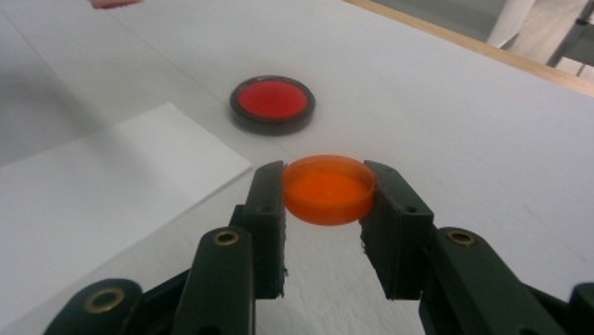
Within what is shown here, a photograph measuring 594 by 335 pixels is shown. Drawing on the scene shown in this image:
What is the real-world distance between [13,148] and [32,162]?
2.4 centimetres

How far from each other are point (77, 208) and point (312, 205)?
0.558 ft

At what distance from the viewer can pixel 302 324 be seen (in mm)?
146

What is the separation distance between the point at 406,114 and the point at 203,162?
0.175 metres

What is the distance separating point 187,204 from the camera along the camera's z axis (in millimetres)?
189

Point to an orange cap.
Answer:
(328, 189)

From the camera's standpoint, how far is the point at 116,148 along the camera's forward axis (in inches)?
8.60

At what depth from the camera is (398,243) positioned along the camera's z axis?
7.3cm

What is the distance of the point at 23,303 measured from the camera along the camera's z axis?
14.3 cm

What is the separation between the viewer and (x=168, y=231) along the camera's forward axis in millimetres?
175

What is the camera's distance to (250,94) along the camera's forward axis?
25.7cm

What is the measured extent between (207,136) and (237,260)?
0.613 ft

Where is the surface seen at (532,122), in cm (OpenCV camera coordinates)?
(20.9, -4.0, 27.8)

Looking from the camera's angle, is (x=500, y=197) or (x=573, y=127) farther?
(x=573, y=127)

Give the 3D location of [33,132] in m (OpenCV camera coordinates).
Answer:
(-0.189, -0.025, 0.223)

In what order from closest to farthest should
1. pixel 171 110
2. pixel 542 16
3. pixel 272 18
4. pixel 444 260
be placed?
1. pixel 444 260
2. pixel 171 110
3. pixel 272 18
4. pixel 542 16

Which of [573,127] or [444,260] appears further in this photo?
[573,127]

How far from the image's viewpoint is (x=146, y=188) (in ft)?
0.641
